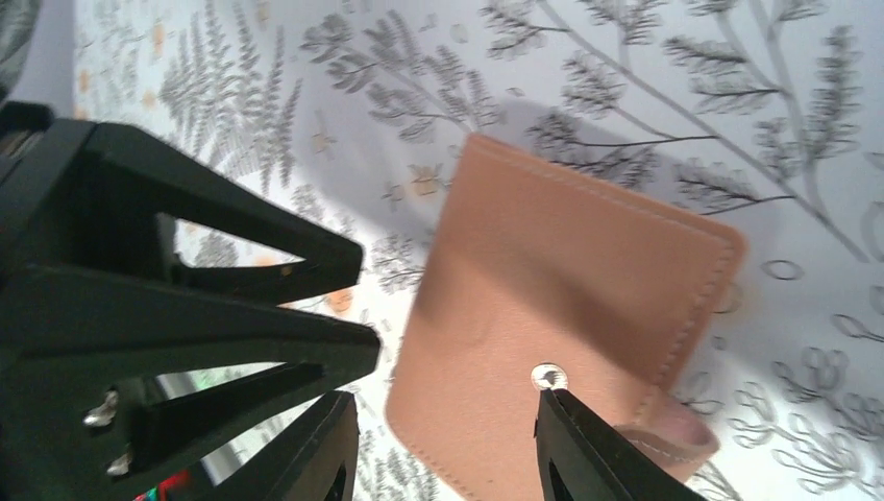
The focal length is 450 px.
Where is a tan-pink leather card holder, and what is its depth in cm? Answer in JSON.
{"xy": [579, 276], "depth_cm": 11.3}
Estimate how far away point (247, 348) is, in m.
0.10
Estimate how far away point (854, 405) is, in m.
0.09
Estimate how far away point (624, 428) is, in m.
0.11
